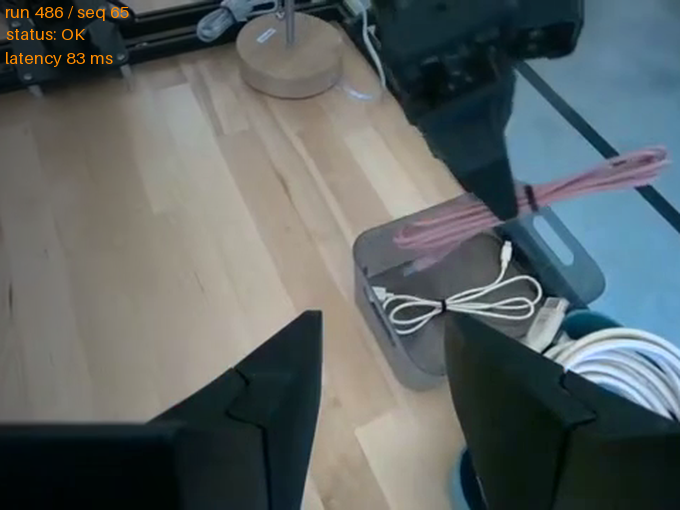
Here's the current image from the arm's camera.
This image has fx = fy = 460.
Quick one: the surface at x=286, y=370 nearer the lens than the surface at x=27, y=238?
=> Yes
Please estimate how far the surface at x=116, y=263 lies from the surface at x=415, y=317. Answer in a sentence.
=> The surface at x=116, y=263 and the surface at x=415, y=317 are 0.301m apart.
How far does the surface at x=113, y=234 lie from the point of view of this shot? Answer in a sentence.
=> Relative to the camera, the surface at x=113, y=234 sits at a depth of 0.474m.
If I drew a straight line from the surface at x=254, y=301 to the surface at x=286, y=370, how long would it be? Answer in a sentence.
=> The surface at x=286, y=370 lies at a distance from the surface at x=254, y=301 of about 0.383m.
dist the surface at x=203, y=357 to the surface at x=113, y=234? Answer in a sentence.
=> The direct distance between the surface at x=203, y=357 and the surface at x=113, y=234 works out to 0.168m.
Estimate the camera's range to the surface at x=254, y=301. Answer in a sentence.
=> The surface at x=254, y=301 is at a depth of 0.449m.
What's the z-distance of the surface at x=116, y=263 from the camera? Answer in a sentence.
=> The camera is separated from the surface at x=116, y=263 by 0.458m.
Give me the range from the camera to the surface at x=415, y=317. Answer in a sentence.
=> The camera is separated from the surface at x=415, y=317 by 0.448m.
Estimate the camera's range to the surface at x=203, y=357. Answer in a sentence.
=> The camera's distance to the surface at x=203, y=357 comes out to 0.418m.
